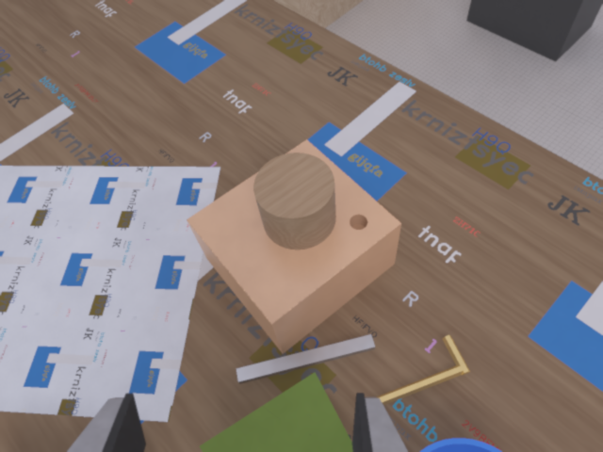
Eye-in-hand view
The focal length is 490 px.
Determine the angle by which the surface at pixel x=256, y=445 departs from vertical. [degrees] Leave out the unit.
46

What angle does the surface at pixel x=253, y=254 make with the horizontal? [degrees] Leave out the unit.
0

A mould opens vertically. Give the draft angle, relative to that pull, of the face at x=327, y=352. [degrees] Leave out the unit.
89

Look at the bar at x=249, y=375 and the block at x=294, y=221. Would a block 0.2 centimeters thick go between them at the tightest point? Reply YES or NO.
YES

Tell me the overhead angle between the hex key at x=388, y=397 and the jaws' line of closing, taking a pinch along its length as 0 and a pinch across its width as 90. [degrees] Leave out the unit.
19

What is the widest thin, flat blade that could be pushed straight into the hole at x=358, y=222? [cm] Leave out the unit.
1.2

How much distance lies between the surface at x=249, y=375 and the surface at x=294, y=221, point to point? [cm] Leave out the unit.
11.3

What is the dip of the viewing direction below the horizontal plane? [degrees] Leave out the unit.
58

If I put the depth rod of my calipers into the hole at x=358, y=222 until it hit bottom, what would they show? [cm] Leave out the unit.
1.3

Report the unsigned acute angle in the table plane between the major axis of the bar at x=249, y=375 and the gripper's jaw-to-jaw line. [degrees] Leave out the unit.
13

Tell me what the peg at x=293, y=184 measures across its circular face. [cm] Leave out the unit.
4.9

